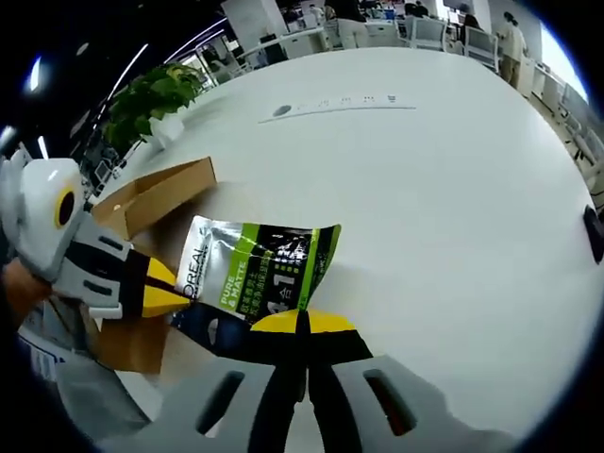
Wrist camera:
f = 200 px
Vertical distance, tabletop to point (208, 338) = 1.1 in
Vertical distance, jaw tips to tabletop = 1.1 in
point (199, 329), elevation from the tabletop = 1.2 in
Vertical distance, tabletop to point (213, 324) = 1.2 in
